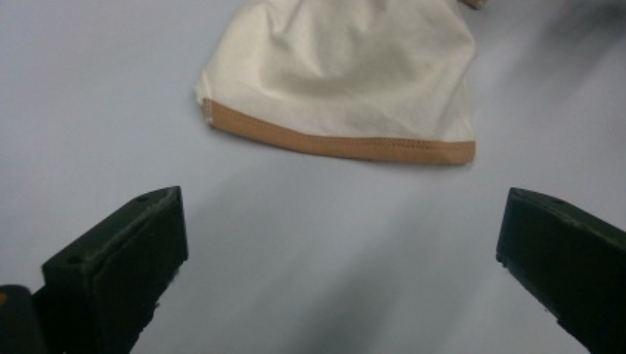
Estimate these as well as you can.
Compute the depth of the cloth seen at (347,67) in camera coordinates.
16.6 cm
How far away does pixel (514,18) sit from the point where this was shot?
24.8 cm
What's the depth to pixel (262,261)?
14.3 cm
